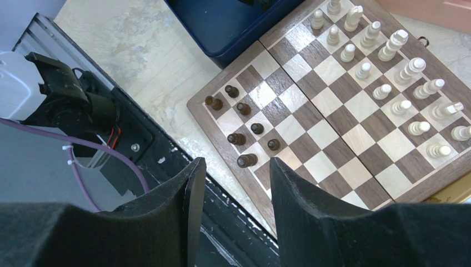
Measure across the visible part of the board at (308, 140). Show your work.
Physical size ≈ 28.3 cm
Opposite edges: (242, 186), (431, 55)
Size in the image = sqrt((431 - 242)^2 + (186 - 55)^2) = 230 px
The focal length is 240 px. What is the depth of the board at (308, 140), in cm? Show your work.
Depth = focal length * physical size / size in the image = 240 * 28.3 / 230 = 29.5 cm
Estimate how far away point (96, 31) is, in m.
0.459
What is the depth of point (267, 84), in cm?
33.5
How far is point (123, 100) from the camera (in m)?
0.424
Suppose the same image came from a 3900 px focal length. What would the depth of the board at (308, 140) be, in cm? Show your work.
Depth = focal length * physical size / size in the image = 3900 * 28.3 / 230 = 479.9 cm
